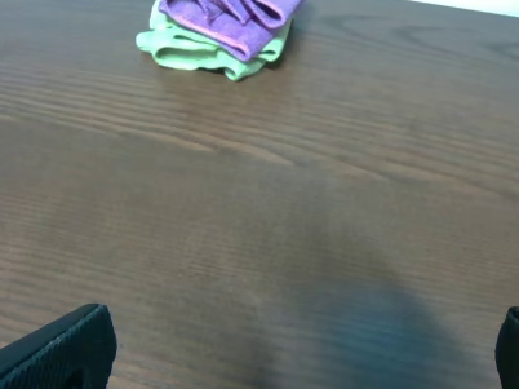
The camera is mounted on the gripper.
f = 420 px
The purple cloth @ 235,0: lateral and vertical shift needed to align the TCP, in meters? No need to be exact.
0.06 meters left / 0.05 meters up
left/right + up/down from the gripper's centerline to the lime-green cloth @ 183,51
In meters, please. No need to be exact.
0.11 meters left / 0.01 meters up
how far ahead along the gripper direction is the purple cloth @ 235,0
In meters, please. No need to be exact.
0.32 meters
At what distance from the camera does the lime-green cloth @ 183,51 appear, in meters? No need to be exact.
0.38 meters
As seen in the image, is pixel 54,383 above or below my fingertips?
below
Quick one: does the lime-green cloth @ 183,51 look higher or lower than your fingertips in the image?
higher
